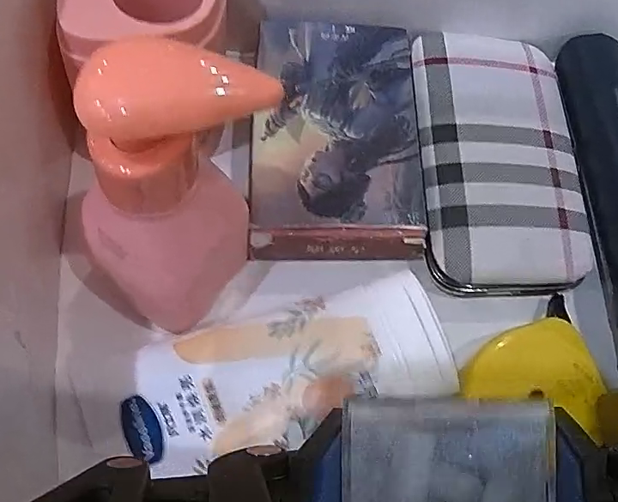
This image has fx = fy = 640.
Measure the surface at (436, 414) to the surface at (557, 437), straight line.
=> 0.9 inches
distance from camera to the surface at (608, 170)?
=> 8.3 inches
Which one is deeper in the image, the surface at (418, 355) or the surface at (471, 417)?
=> The surface at (418, 355)
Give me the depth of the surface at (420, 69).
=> 8.3 inches
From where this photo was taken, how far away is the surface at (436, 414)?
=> 4.6 inches
